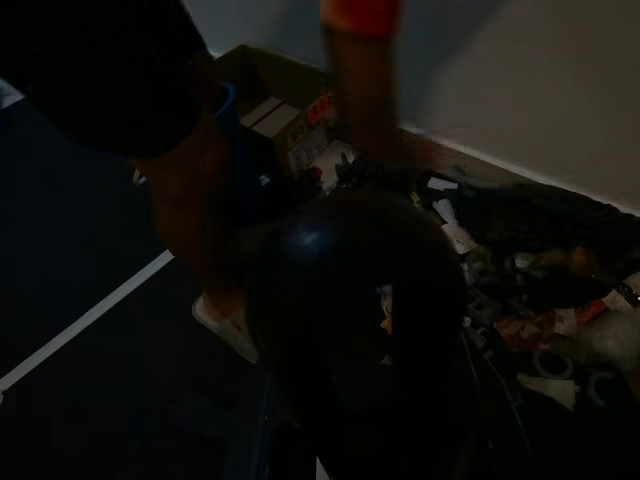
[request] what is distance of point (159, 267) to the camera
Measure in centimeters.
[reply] approx. 94.0 centimeters
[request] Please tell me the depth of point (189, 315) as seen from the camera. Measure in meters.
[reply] approx. 0.850 meters
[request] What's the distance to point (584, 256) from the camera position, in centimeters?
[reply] approx. 64.3 centimeters
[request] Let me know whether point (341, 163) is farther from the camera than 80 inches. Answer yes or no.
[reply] no
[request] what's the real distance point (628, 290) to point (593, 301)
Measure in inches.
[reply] approx. 2.5 inches
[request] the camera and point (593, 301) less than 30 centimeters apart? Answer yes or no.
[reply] no
